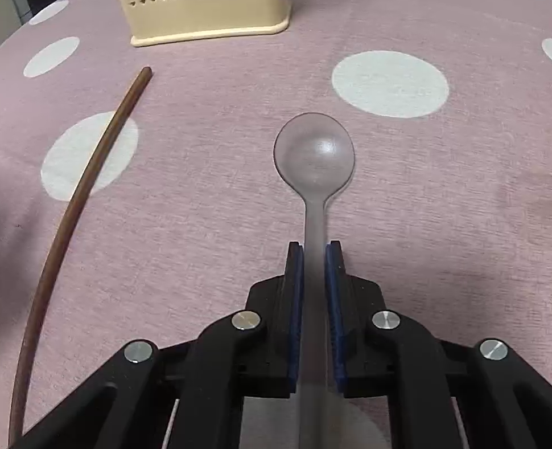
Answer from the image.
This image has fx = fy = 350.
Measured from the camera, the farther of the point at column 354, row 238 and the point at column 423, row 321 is the point at column 354, row 238.
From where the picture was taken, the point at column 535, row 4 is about 10 inches away.
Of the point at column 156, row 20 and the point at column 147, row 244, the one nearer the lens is the point at column 147, row 244.
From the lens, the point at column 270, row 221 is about 6 inches away.
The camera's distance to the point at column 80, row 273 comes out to 6 inches.
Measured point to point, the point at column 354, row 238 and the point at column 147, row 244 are 3 inches apart.
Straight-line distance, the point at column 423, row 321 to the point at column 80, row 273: 6 inches.
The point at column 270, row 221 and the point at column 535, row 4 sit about 15 inches from each other.
